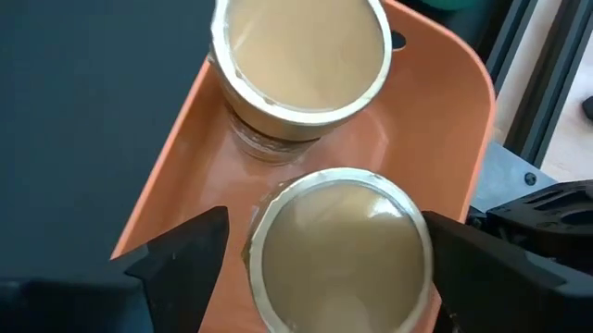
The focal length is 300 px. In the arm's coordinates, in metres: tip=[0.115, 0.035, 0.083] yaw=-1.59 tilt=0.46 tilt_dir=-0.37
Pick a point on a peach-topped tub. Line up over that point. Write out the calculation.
Peach-topped tub: at (338, 250)
Going straight down, the gripper lands at: (327, 218)
Gap right in the picture ≈ -0.002 m
Gap up in the picture ≈ -0.008 m
Picture right, in the arm's axes = (cos(yaw), sin(yaw)) = (cos(-1.59), sin(-1.59)) = (-0.019, -1.000)
Picture up, in the arm's axes = (-sin(yaw), cos(yaw)) = (1.000, -0.019)
Move = gap right × picture right + gap up × picture up = -0.002 × (-0.019, -1.000) + (-0.008) × (1.000, -0.019) = (-0.008, 0.002) m
Goal = tip + move = (0.115, 0.035) + (-0.008, 0.002) = (0.107, 0.037) m
Distance to move = √((-0.008)² + 0.002²) = 0.008 m
Already lined up (within 0.02 m)? 0.008 < 0.02, so yes
